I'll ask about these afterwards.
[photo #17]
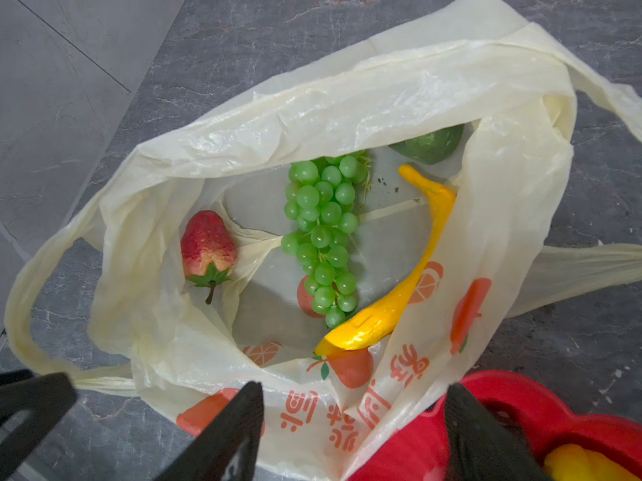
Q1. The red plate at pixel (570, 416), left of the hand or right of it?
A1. To reach the red plate at pixel (570, 416), the hand has to go right.

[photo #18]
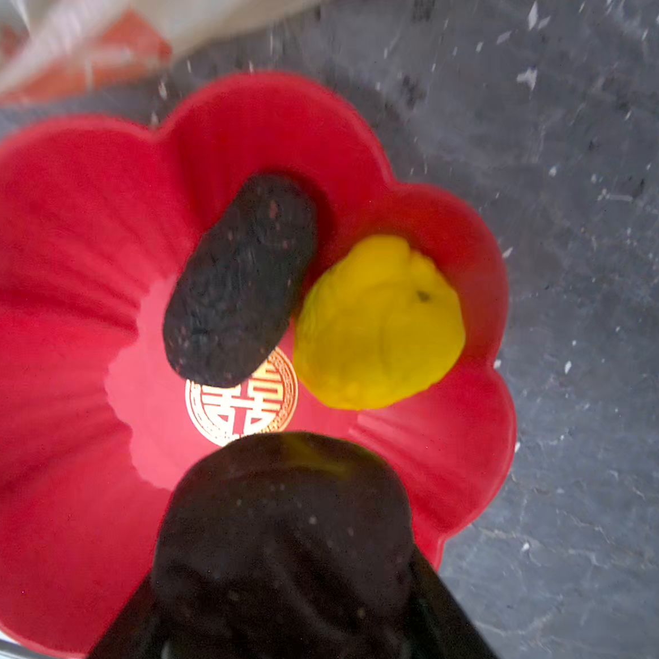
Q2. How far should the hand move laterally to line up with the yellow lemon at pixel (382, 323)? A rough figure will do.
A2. The lateral offset of the yellow lemon at pixel (382, 323) from the gripper fingertips is 0.03 metres to the right.

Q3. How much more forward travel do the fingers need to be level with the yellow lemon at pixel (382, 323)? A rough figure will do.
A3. Along the gripper's pointing direction, the yellow lemon at pixel (382, 323) lies ahead of the fingertips by 0.06 metres.

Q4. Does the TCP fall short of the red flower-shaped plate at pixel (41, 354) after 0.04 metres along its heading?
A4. yes

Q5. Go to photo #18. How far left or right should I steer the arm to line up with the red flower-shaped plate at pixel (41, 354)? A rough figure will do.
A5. The left/right gap between the gripper fingers and the red flower-shaped plate at pixel (41, 354) measures 0.11 metres to the left.

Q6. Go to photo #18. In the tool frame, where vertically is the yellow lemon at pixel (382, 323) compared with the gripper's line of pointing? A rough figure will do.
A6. In the end effector's frame, the yellow lemon at pixel (382, 323)'s up/down displacement from the approach line is 0.03 metres up.

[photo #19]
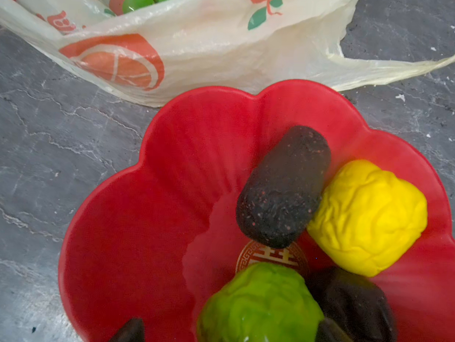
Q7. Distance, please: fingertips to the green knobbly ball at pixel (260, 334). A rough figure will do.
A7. The Euclidean distance from the gripper fingertips to the green knobbly ball at pixel (260, 334) is 0.02 metres.

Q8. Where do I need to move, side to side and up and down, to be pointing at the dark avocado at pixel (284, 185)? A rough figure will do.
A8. Before approaching the dark avocado at pixel (284, 185), the arm must first move 0.03 metres to the right and 0.02 metres up.

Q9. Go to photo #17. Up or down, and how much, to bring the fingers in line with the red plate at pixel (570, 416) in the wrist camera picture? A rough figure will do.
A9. In the gripper frame, the vertical correction needed to align with the red plate at pixel (570, 416) is 0.08 metres down.

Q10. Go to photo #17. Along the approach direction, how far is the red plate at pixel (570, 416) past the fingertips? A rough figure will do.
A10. The remaining forward travel before the fingers are even with the red plate at pixel (570, 416) is 0.04 metres.

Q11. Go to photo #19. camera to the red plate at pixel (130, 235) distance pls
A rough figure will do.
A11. Relative to the camera, the red plate at pixel (130, 235) sits at a depth of 0.15 metres.

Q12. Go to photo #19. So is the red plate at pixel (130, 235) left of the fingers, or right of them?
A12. The lateral correction needed for the red plate at pixel (130, 235) is to the left.

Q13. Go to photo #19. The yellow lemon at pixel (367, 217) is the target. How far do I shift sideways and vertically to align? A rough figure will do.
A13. The end effector points straight at the yellow lemon at pixel (367, 217) after shifting 0.08 metres to the right and 0.01 metres up.

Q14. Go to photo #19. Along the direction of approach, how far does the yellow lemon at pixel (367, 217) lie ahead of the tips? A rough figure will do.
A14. The gripper's remaining advance to be level with the yellow lemon at pixel (367, 217) is 0.06 metres.

